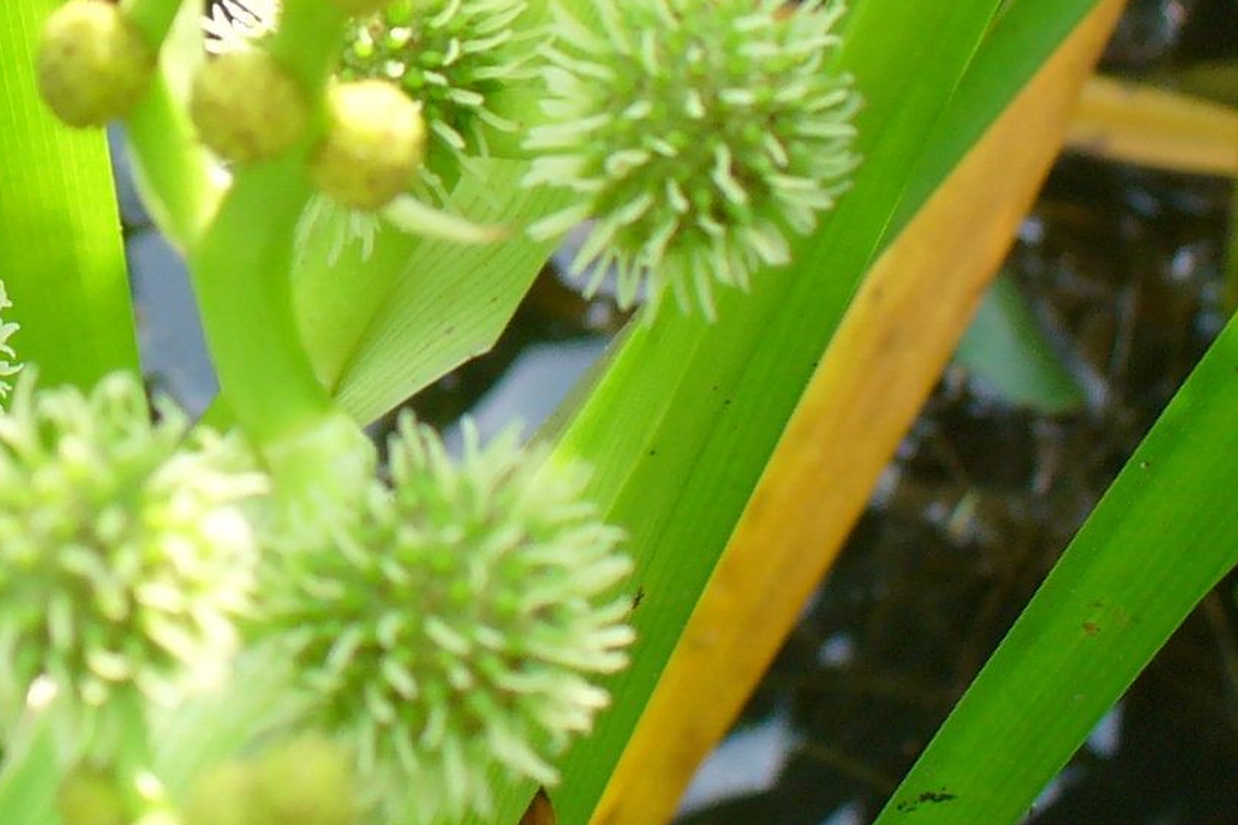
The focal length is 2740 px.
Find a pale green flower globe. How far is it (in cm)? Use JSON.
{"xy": [97, 560], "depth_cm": 13.6}
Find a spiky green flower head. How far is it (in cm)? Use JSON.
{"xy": [443, 621], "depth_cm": 13.9}
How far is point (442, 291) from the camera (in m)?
0.187
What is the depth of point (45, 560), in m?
0.135
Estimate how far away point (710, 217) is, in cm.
15.2
